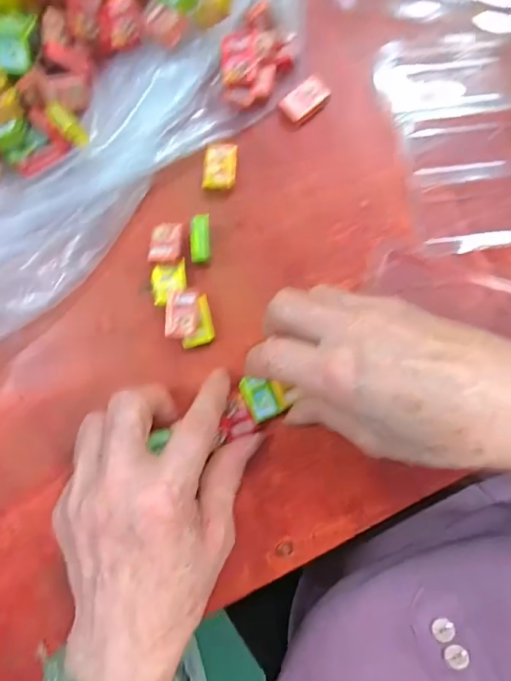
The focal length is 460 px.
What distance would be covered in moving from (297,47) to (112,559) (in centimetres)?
28.6

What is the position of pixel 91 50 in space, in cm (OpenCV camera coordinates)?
(-9.6, -17.0, 26.9)

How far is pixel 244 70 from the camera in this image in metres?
0.252

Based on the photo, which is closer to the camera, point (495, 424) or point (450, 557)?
point (495, 424)

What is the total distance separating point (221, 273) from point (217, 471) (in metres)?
0.111

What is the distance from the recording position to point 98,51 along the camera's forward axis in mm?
269

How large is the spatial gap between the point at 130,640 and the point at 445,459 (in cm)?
15.5

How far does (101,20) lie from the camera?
26.2cm

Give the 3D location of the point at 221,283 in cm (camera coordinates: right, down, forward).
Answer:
(-2.0, -3.3, 26.6)

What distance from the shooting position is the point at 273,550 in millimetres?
262

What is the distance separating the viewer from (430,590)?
0.282 meters

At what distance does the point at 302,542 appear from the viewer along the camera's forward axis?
262 millimetres

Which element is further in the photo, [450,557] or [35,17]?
[450,557]

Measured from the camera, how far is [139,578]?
0.200 meters

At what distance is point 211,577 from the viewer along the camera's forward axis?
0.718 ft

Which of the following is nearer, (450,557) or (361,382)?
(361,382)

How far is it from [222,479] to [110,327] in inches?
4.36

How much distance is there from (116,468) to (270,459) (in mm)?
90

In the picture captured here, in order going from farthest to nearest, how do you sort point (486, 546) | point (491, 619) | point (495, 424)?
point (486, 546) → point (491, 619) → point (495, 424)

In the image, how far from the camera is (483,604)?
0.848 ft

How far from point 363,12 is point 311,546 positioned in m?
0.307

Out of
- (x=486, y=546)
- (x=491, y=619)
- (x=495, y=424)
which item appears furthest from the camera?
(x=486, y=546)

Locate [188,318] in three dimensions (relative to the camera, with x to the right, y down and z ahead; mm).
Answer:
(-37, -12, 255)
